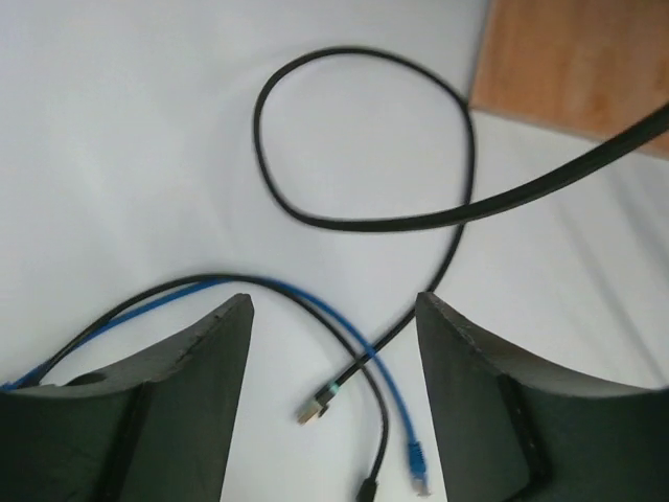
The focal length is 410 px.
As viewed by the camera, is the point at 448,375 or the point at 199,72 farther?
the point at 199,72

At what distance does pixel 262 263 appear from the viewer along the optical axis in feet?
1.125

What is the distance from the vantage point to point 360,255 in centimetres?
34.8

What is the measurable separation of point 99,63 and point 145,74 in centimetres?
4.1

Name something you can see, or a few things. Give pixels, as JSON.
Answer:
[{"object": "black cable", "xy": [366, 136]}]

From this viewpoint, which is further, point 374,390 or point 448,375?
point 374,390

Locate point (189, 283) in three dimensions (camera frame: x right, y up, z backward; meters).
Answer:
(-0.123, -0.025, -0.338)

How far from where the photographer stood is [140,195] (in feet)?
1.118

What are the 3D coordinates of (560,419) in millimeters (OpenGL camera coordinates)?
(30, -22, -54)

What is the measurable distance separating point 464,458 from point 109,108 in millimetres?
379

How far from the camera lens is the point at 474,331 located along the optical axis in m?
0.105

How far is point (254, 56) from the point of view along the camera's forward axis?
0.355 metres

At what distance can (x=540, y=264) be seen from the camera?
0.358m

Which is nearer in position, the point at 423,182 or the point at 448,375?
the point at 448,375

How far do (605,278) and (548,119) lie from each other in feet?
0.491

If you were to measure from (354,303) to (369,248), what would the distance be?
4.9cm

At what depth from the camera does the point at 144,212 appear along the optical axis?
0.340 m

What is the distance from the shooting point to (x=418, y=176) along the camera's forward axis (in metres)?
0.356
